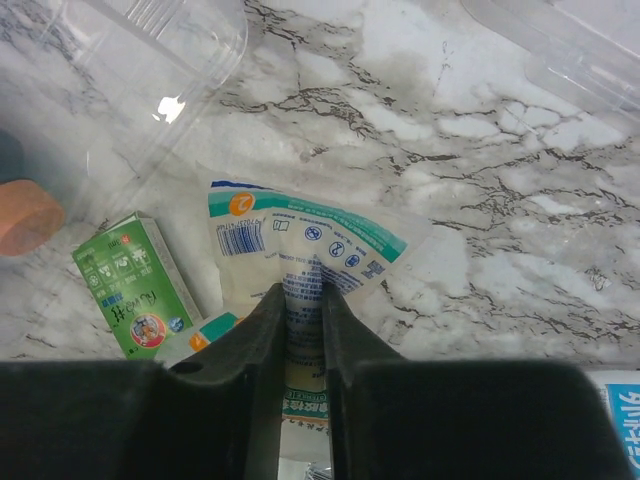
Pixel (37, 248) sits 19cm from the camera.
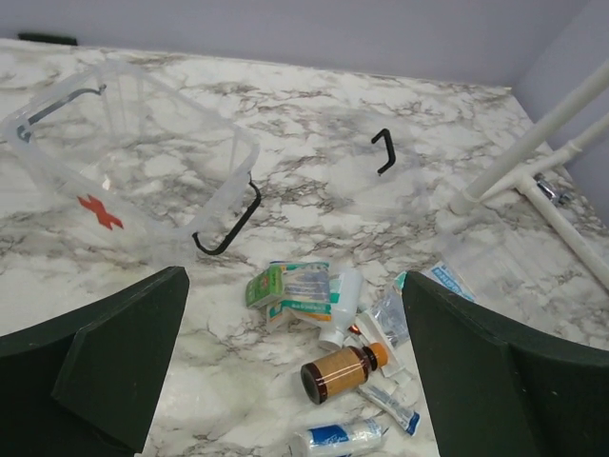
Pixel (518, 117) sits 89cm from the camera.
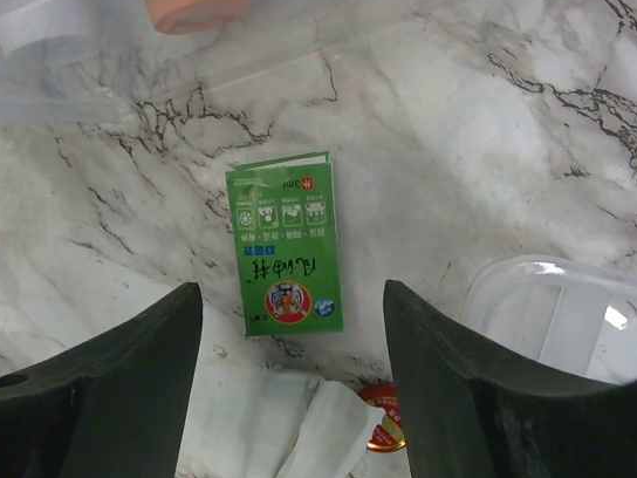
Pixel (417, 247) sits 16cm from the camera.
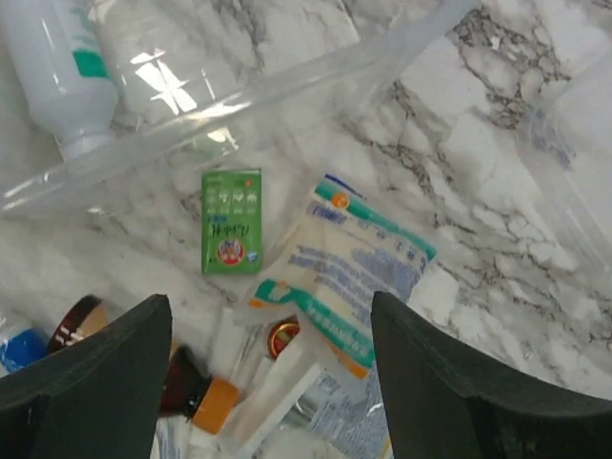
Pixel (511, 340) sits 31cm from the camera.
